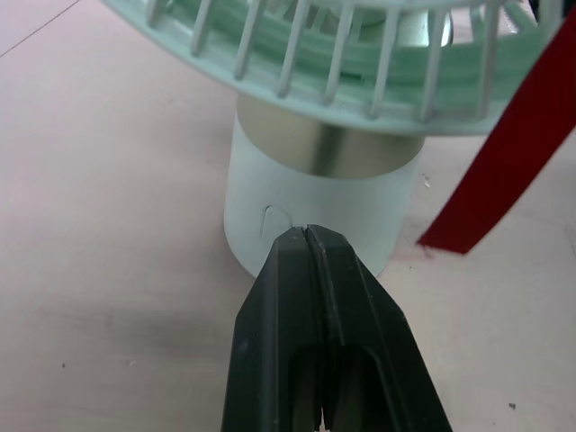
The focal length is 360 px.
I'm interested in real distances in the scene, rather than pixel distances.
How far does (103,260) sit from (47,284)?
0.02m

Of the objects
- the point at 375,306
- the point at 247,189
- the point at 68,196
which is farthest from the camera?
the point at 68,196

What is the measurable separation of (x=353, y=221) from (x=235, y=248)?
53 mm

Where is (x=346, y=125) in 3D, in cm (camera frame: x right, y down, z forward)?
(1.1, -1.8, 7.0)

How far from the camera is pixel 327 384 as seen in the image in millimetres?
62

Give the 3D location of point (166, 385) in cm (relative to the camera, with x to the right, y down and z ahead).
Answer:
(-4.0, 5.6, 11.5)

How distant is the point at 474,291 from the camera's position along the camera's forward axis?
14.6 cm

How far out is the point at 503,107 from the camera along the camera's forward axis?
0.213 ft

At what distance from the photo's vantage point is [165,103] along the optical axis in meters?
0.21

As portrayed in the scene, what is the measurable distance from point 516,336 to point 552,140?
10.3 centimetres

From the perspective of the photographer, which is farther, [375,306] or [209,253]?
[209,253]

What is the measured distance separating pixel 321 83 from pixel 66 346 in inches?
4.76

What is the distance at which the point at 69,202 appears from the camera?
15.8 cm

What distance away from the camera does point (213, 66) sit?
0.235 feet

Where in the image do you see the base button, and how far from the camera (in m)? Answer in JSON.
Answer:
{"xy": [277, 220], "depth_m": 0.121}

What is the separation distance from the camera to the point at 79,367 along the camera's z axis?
11.7cm

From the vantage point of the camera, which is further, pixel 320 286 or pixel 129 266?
pixel 129 266

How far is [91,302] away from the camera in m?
0.13
